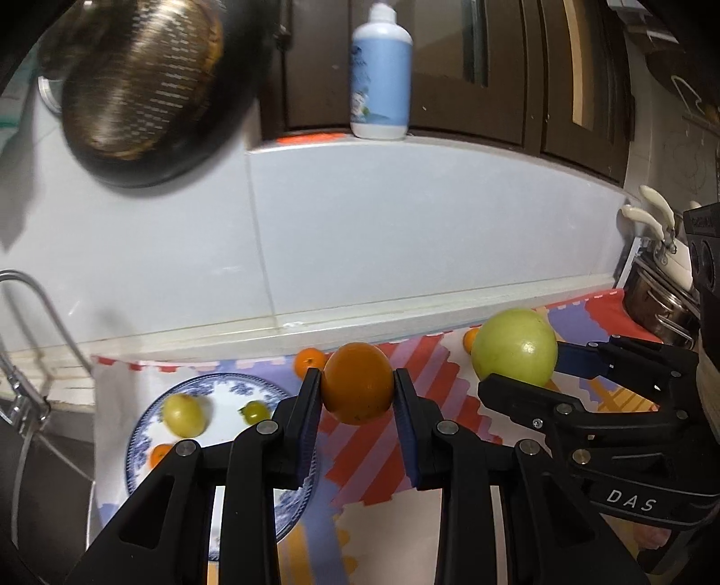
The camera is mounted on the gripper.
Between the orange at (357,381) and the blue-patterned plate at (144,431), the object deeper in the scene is the blue-patterned plate.
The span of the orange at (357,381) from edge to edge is 0.031m.
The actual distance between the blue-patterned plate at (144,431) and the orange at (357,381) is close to 0.293m.
